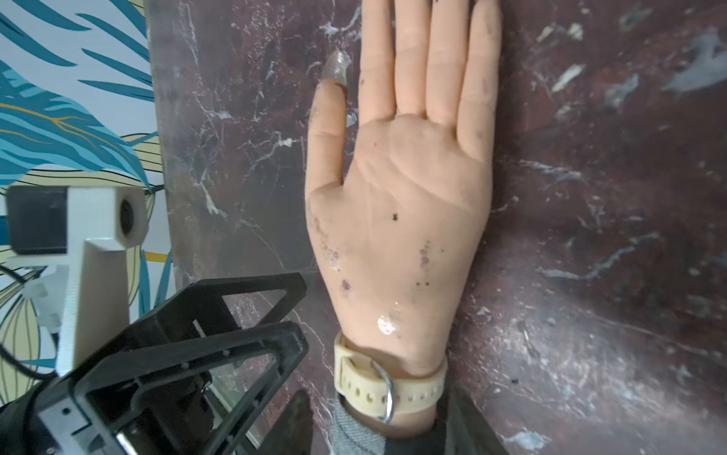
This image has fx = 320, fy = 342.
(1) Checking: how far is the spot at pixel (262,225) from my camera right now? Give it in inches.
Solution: 11.9
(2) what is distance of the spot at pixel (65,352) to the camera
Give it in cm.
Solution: 15.4
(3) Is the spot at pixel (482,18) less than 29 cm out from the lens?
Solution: Yes.
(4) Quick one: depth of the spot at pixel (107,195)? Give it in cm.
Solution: 16.1
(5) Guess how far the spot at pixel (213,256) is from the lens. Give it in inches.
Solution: 16.3
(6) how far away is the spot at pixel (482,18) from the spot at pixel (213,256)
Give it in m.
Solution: 0.394
